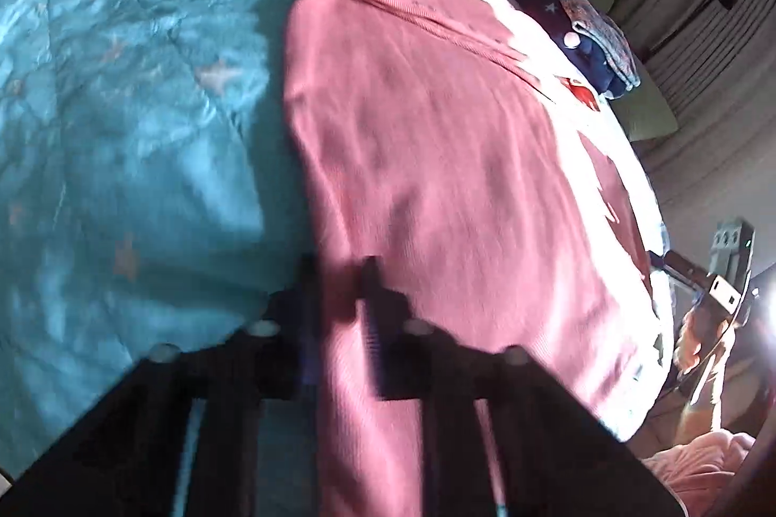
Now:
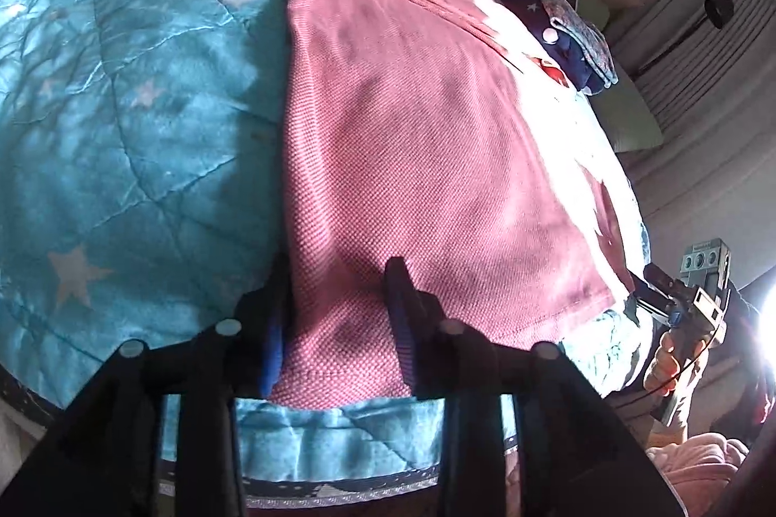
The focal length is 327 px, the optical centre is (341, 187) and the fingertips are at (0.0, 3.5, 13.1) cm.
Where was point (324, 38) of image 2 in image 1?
[340, 138]
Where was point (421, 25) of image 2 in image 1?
[451, 73]
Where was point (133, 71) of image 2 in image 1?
[104, 218]
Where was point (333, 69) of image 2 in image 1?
[358, 192]
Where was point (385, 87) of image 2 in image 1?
[424, 205]
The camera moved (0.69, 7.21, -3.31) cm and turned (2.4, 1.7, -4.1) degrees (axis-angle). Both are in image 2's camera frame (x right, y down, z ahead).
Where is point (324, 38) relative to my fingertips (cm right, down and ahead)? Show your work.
Same point in image 1: (340, 138)
Lens distortion: too large to triangulate
Depth: about 17.8 cm
Right of the camera: about -1.0 cm
Down from the camera: about -8.8 cm
Offset = (right, down, depth) - fingertips = (-1.0, -8.8, 17.8) - (0.0, 3.5, 13.1) = (-1.0, -12.3, 4.7) cm
Between the fingers? no
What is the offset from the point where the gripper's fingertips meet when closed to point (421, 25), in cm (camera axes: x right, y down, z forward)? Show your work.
Same point in image 1: (451, 73)
Lens distortion: too large to triangulate
Depth: about 23.9 cm
Right of the camera: about 6.6 cm
Down from the camera: about -13.4 cm
Offset = (right, down, depth) - fingertips = (6.6, -13.4, 23.9) - (0.0, 3.5, 13.1) = (6.6, -16.9, 10.8) cm
Between the fingers? no
